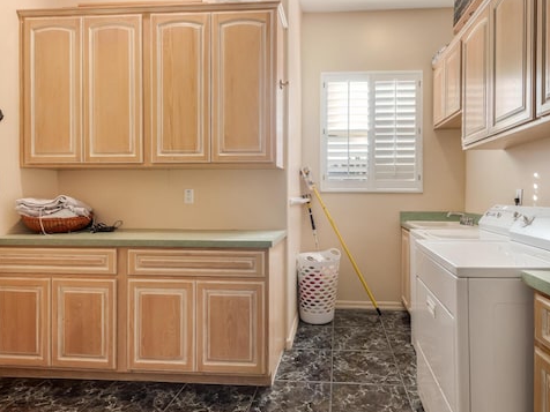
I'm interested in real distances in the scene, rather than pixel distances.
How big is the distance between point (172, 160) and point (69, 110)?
0.79 m

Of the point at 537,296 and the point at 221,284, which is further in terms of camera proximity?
the point at 221,284

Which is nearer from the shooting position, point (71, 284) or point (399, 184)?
point (71, 284)

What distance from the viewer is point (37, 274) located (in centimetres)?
212

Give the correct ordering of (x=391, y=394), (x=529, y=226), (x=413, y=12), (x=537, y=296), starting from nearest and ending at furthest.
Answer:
(x=537, y=296) < (x=529, y=226) < (x=391, y=394) < (x=413, y=12)

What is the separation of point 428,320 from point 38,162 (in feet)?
8.56

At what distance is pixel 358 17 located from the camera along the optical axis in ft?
9.89

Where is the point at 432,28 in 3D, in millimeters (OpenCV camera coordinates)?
(1549, -1745, 2893)

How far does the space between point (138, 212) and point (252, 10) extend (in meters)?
1.65

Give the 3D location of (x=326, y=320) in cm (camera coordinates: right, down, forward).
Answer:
(47, 101, 281)

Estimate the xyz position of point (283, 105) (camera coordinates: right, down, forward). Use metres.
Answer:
(0.08, -0.74, 2.31)

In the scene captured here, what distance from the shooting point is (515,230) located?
1572 mm

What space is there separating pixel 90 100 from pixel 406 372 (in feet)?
9.03

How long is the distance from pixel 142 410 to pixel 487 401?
66.6 inches

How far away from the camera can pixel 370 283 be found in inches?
122

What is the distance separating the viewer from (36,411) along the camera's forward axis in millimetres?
1897

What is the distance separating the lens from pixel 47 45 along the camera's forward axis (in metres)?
2.30

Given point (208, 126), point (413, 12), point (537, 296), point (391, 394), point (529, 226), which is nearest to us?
point (537, 296)

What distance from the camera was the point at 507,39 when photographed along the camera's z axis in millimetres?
1485

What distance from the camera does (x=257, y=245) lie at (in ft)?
6.18

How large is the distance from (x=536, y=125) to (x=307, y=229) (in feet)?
7.01

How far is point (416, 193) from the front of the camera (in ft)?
9.83
